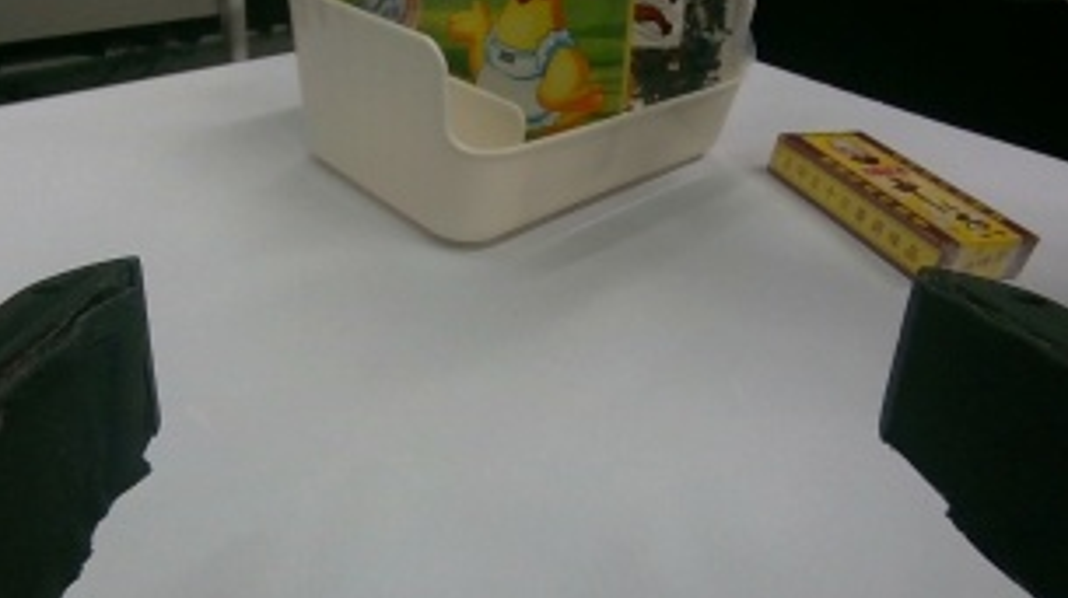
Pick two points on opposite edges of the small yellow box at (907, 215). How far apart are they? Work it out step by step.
Physical size ≈ 12.8 cm
Edges: (778, 138), (1006, 275)
Size in pixels = √((1006 − 778)² + (275 − 138)²) = 266 px
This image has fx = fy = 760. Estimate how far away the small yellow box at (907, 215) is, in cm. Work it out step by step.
Depth = focal length × physical size ÷ size in pixels = 760 × 12.8 ÷ 266 = 36.6 cm
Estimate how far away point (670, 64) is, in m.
0.397
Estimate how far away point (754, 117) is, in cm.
50.8
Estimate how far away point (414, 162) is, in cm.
32.4
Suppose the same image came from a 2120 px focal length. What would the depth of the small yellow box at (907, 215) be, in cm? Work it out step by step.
Depth = focal length × physical size ÷ size in pixels = 2120 × 12.8 ÷ 266 = 102.0 cm
